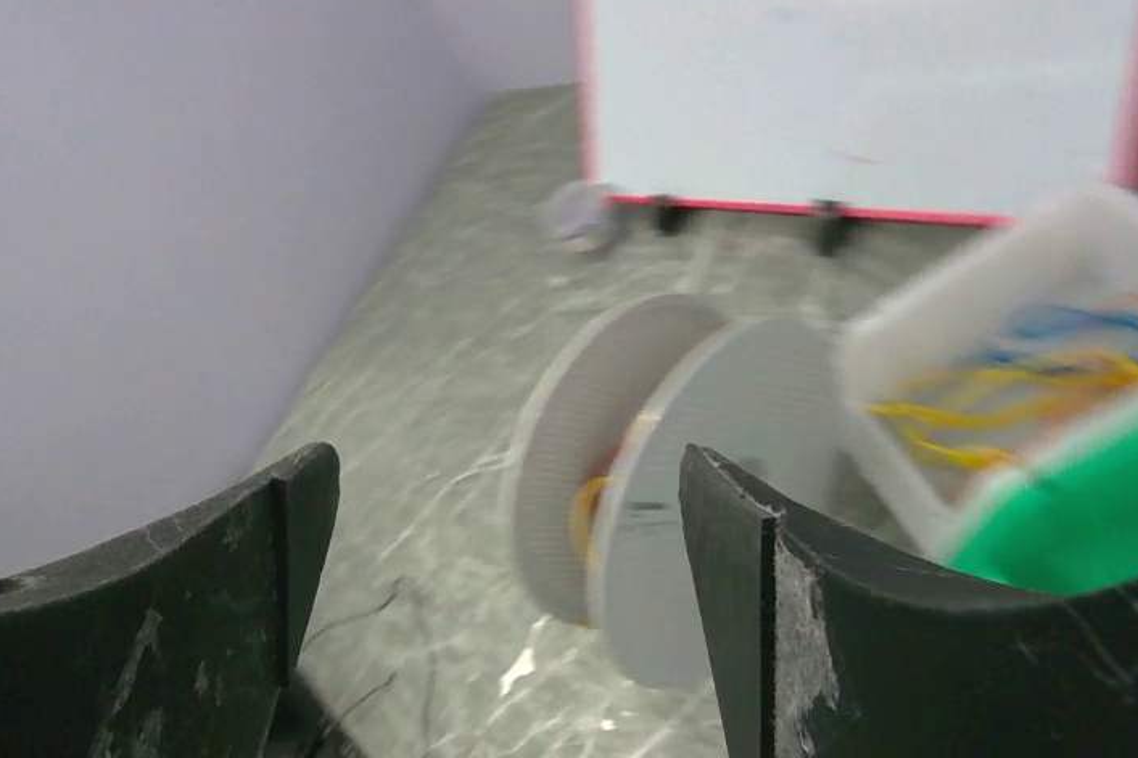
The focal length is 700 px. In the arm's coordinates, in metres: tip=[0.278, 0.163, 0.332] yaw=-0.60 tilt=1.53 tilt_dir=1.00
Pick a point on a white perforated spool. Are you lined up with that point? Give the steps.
White perforated spool: pixel (596, 387)
Spot straight below the gripper: (869, 719)
Error right in the picture ≈ -0.058 m
Error up in the picture ≈ 0.132 m
Picture right, in the arm's axes = (cos(yaw), sin(yaw)) = (cos(-0.60), sin(-0.60)) = (0.825, -0.565)
Picture up, in the arm's axes = (-sin(yaw), cos(yaw)) = (0.565, 0.825)
Move = error right · picture right + error up · picture up = -0.058 · (0.825, -0.565) + 0.132 · (0.565, 0.825) = (0.027, 0.142) m
Goal = tip + move = (0.278, 0.163) + (0.027, 0.142) = (0.305, 0.305) m
Length of the move = √(0.027² + 0.142²) = 0.145 m
Lined up (within 0.02 m)? 0.145 ≥ 0.02, so no
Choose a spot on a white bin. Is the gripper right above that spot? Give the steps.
White bin: pixel (1098, 238)
Spot straight below the gripper: (869, 719)
Error right in the picture ≈ 0.185 m
Error up in the picture ≈ 0.201 m
Picture right, in the arm's axes = (cos(yaw), sin(yaw)) = (cos(-0.60), sin(-0.60)) = (0.825, -0.565)
Picture up, in the arm's axes = (-sin(yaw), cos(yaw)) = (0.565, 0.825)
Move = error right · picture right + error up · picture up = 0.185 · (0.825, -0.565) + 0.201 · (0.565, 0.825) = (0.266, 0.061) m
Goal = tip + move = (0.278, 0.163) + (0.266, 0.061) = (0.544, 0.224) m
Length of the move = √(0.266² + 0.061²) = 0.273 m
Lined up (within 0.02 m)? 0.273 ≥ 0.02, so no
